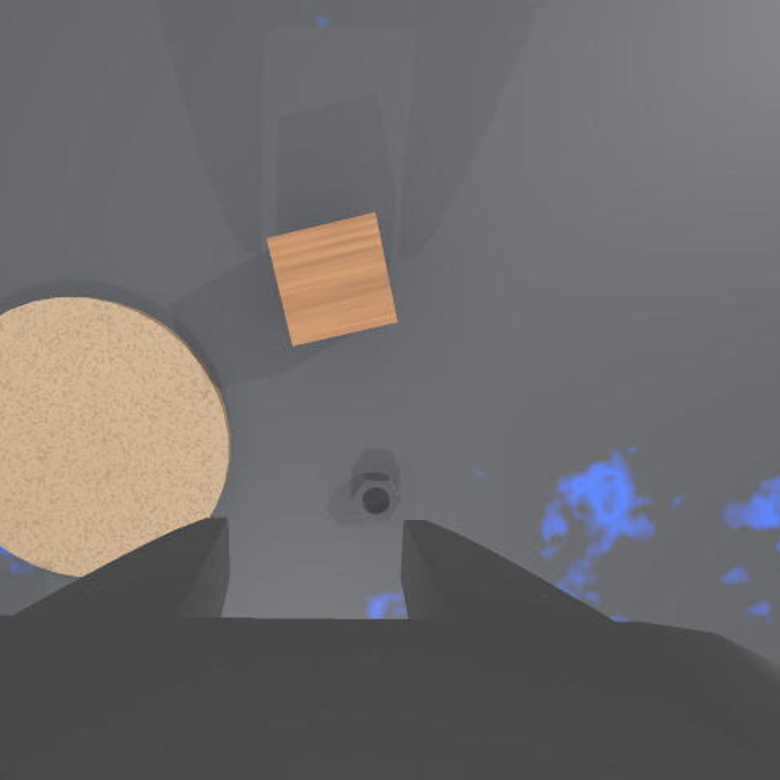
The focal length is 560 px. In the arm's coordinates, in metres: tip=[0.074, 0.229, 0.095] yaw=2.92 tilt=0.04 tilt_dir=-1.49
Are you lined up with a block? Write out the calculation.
Block: at (332, 278)
Where the gripper would land: (318, 461)
Gap right in the picture ≈ 0.003 m
Gap up in the picture ≈ 0.056 m
Picture right, in the arm's axes = (cos(yaw), sin(yaw)) = (cos(2.92), sin(2.92)) = (-0.976, 0.220)
Picture up, in the arm's axes = (-sin(yaw), cos(yaw)) = (-0.220, -0.976)
Move = gap right * picture right + gap up * picture up = 0.003 * (-0.976, 0.220) + 0.056 * (-0.220, -0.976) = (-0.015, -0.054) m
New position = tip + move = (0.074, 0.229) + (-0.015, -0.054) = (0.059, 0.175) m
Distance to move = sqrt((-0.015)^2 + (-0.054)^2) = 0.056 m
Lined up (within 0.02 m)? 0.056 >= 0.02, so no
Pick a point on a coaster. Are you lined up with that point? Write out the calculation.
Coaster: at (82, 433)
Where the gripper would land: (318, 461)
Gap right in the picture ≈ -0.072 m
Gap up in the picture ≈ 0.009 m
Picture right, in the arm's axes = (cos(yaw), sin(yaw)) = (cos(2.92), sin(2.92)) = (-0.976, 0.220)
Picture up, in the arm's axes = (-sin(yaw), cos(yaw)) = (-0.220, -0.976)
Move = gap right * picture right + gap up * picture up = -0.072 * (-0.976, 0.220) + 0.009 * (-0.220, -0.976) = (0.068, -0.025) m
New position = tip + move = (0.074, 0.229) + (0.068, -0.025) = (0.142, 0.204) m
Distance to move = sqrt(0.068^2 + (-0.025)^2) = 0.072 m
Lined up (within 0.02 m)? 0.072 >= 0.02, so no
